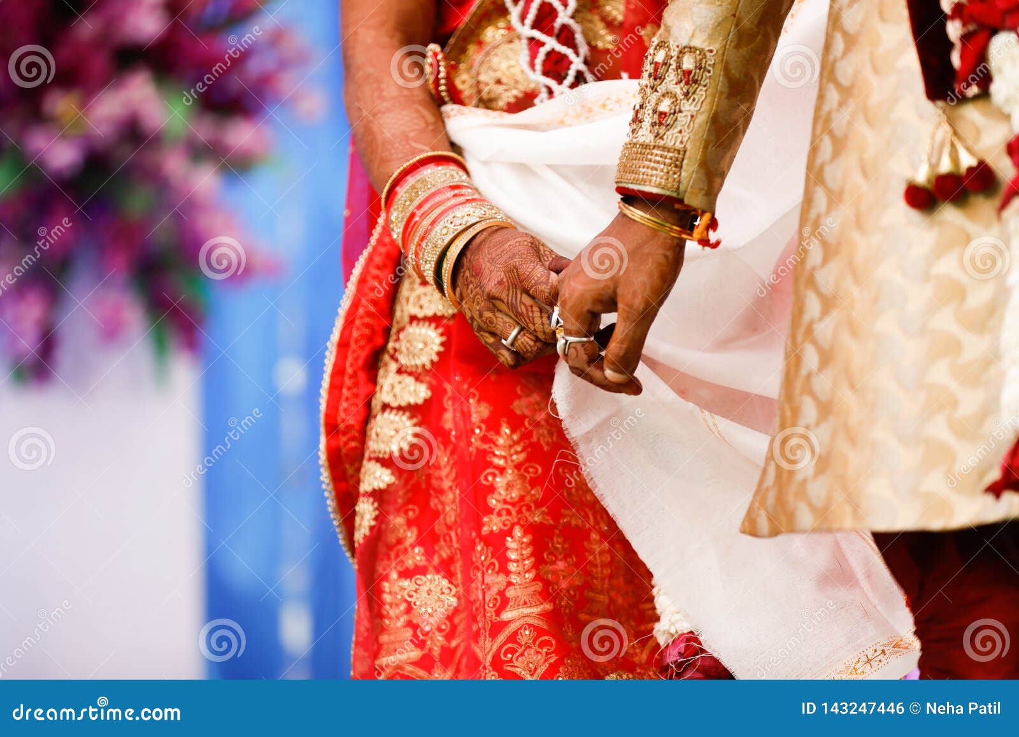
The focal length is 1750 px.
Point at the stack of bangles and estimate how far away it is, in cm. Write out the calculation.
Pixel: (437, 214)
Endpoints: (429, 153), (453, 306)
Size in pixels = √((453 − 429)² + (306 − 153)²) = 155 px
True size ≈ 11.8 cm
Distance from the camera = focal length × true size / size in pixels = 1750 × 11.8 / 155 = 133.2 cm
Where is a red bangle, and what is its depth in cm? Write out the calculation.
Pixel: (417, 167)
Endpoints: (382, 190), (451, 152)
Size in pixels = √((451 − 382)² + (190 − 152)²) = 79 px
True size ≈ 6.2 cm
Distance from the camera = focal length × true size / size in pixels = 1750 × 6.2 / 79 = 137.3 cm
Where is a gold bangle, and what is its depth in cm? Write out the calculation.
Pixel: (669, 227)
Endpoints: (619, 211), (708, 228)
Size in pixels = √((708 − 619)² + (228 − 211)²) = 91 px
True size ≈ 5.9 cm
Distance from the camera = focal length × true size / size in pixels = 1750 × 5.9 / 91 = 113.5 cm
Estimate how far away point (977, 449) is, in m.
0.989
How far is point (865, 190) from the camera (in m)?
1.053
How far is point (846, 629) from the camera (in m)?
1.298
